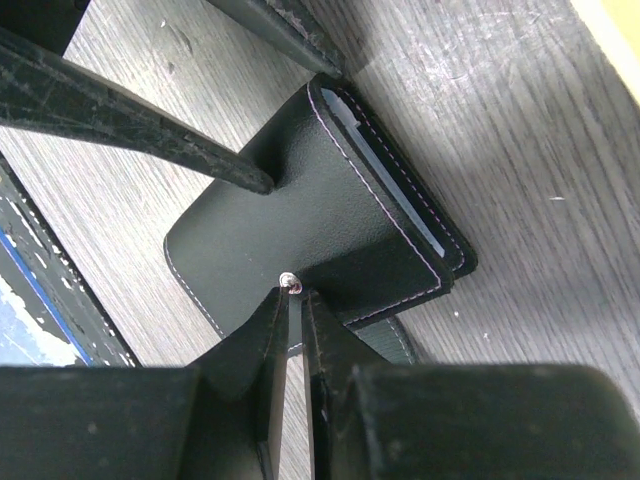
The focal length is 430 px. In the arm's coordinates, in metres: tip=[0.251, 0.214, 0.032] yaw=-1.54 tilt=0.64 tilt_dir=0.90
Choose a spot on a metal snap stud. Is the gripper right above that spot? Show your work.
Metal snap stud: pixel (288, 283)
Spot straight below the gripper: (325, 266)
Offset right in the picture ~ -0.003 m
Offset up in the picture ~ 0.005 m (measured parallel to the ground, though from here the point appears below the landing spot)
Picture right, in the arm's axes = (cos(yaw), sin(yaw)) = (cos(-1.54), sin(-1.54)) = (0.031, -1.000)
Picture up, in the arm's axes = (-sin(yaw), cos(yaw)) = (1.000, 0.031)
Move = offset right * picture right + offset up * picture up = -0.003 * (0.031, -1.000) + 0.005 * (1.000, 0.031) = (0.005, 0.003) m
Goal = tip + move = (0.251, 0.214) + (0.005, 0.003) = (0.256, 0.217) m
Length of the move = sqrt(0.005**2 + 0.003**2) = 0.006 m
Lined up (within 0.02 m)? 0.006 < 0.02, so yes
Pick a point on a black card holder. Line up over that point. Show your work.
Black card holder: pixel (283, 230)
Spot straight below the gripper: (325, 266)
Offset right in the picture ~ -0.004 m
Offset up in the picture ~ 0.024 m
Picture right, in the arm's axes = (cos(yaw), sin(yaw)) = (cos(-1.54), sin(-1.54)) = (0.031, -1.000)
Picture up, in the arm's axes = (-sin(yaw), cos(yaw)) = (1.000, 0.031)
Move = offset right * picture right + offset up * picture up = -0.004 * (0.031, -1.000) + 0.024 * (1.000, 0.031) = (0.024, 0.005) m
Goal = tip + move = (0.251, 0.214) + (0.024, 0.005) = (0.275, 0.219) m
Length of the move = sqrt(0.024**2 + 0.005**2) = 0.025 m
Lined up to begin with (within 0.02 m)? 0.025 >= 0.02, so no
